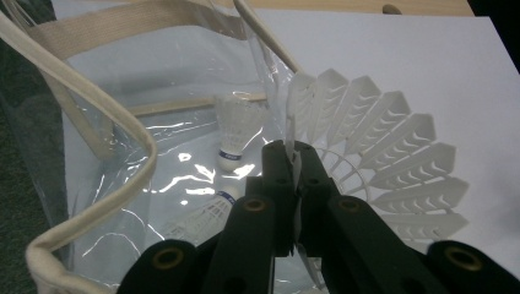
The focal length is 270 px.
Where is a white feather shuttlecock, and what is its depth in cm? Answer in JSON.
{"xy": [389, 165], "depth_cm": 16.3}
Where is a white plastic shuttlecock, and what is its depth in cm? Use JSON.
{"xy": [240, 113], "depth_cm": 30.1}
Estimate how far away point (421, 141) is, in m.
0.14
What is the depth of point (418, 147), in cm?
14.5
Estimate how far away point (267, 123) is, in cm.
34.3
